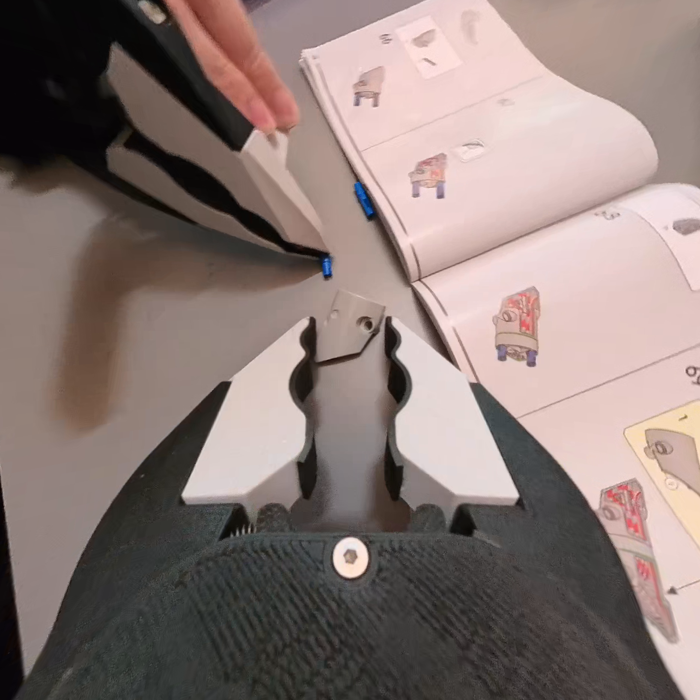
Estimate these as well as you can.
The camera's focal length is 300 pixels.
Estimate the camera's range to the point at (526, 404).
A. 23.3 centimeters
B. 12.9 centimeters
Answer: B.
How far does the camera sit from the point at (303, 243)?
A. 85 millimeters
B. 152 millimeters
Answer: B.
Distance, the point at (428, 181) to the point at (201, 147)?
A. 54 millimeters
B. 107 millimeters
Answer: B.
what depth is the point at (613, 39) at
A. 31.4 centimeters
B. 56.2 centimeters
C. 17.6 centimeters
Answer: C.
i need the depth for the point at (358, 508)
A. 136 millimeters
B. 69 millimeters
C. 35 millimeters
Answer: A.
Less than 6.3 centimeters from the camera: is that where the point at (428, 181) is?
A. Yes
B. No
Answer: B.
